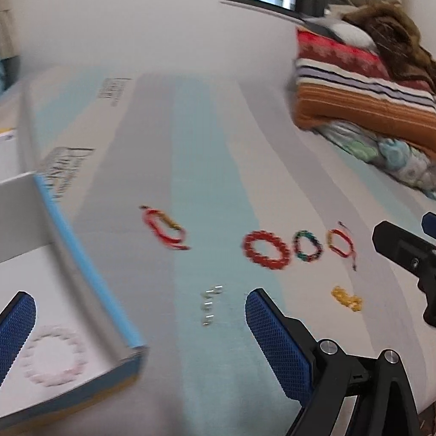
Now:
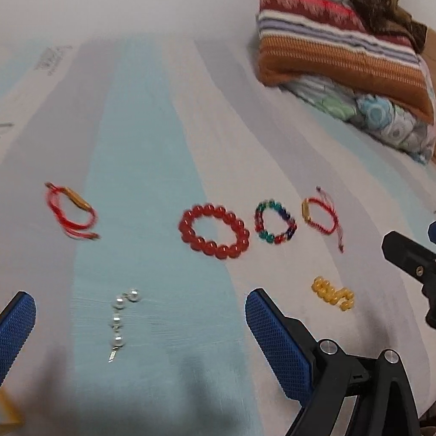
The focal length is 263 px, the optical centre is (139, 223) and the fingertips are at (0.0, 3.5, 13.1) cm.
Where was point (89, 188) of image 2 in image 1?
[176, 211]
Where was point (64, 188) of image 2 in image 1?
[157, 210]
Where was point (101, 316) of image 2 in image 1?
[195, 302]
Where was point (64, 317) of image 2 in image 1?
[169, 303]
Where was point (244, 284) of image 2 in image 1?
[288, 289]
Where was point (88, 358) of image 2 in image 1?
[188, 331]
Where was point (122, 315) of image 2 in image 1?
[211, 301]
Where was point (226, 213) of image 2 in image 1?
[274, 238]
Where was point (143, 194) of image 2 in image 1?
[216, 219]
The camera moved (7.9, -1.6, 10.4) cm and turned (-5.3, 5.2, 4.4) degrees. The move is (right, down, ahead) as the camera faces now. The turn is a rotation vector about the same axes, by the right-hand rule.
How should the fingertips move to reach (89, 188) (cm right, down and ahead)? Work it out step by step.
Match in image 1: (176, 211)
Lens distortion: small
Corrected for the turn = (176, 211) rotated by (5.3, -5.2, -4.4) degrees = (150, 185)
Parallax in x = 150 − 89 = 61 px
Pixels from centre = 150 − 139 = 11 px
Depth = (focal length × move right − pixels from centre × move ahead) / parallax = (263 × 7.9 − 11 × 10.4) / 61 = (2077.7 − 114.4) / 61 = 1963.3 / 61 = 32.2 cm
Right of the camera = (x − centre x) × depth / focal length = (89 − 139) × 32.2 / 263 = -6.1 cm
Down from the camera = (y − centre y) × depth / focal length = (188 − 223) × 32.2 / 263 = -4.3 cm
From the fingertips = (right, down, depth) − fingertips = (-6.1, -4.3, 32.2) − (0.0, 3.5, 13.1) = (-6.1, -7.8, 19.1) cm
Between the fingers? no
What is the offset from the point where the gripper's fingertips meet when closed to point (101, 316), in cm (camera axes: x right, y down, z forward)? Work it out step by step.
Match in image 1: (195, 302)
Lens distortion: too large to triangulate
Depth ≈ 21.2 cm
Right of the camera ≈ -3.2 cm
Down from the camera ≈ 8.0 cm
From the fingertips = (right, down, depth) − fingertips = (-3.2, 8.0, 21.2) − (0.0, 3.5, 13.1) = (-3.2, 4.5, 8.1) cm
Between the fingers? no
